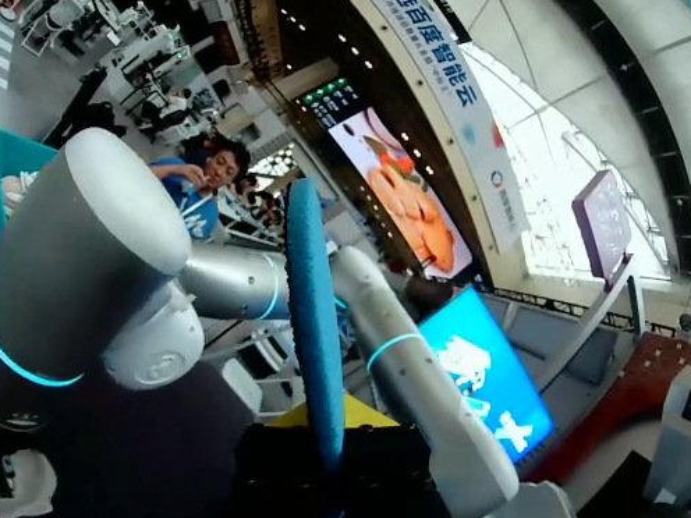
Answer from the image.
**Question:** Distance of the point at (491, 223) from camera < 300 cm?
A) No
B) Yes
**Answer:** A

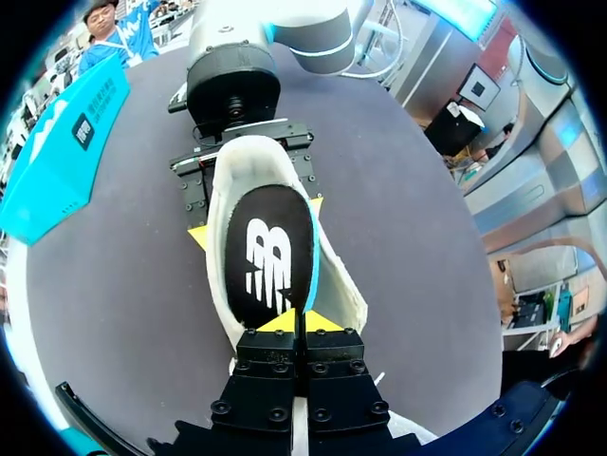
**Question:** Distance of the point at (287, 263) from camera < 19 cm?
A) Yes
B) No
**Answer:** A

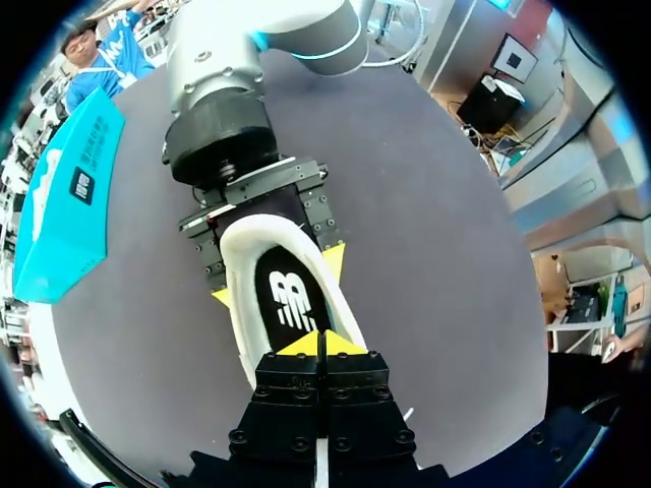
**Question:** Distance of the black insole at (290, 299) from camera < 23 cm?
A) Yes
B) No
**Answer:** A

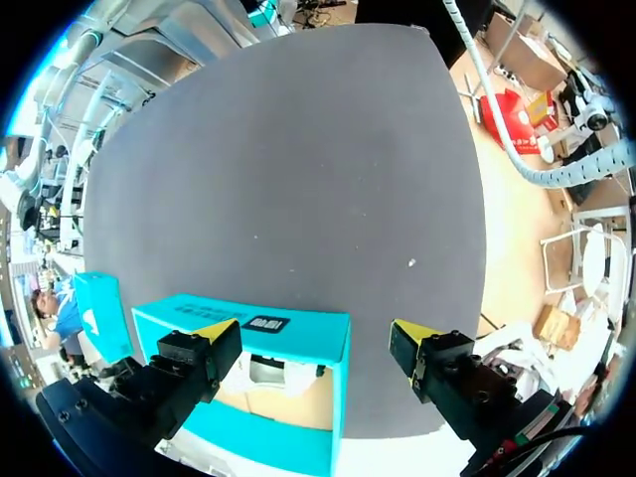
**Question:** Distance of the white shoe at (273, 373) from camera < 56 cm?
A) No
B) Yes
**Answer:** B

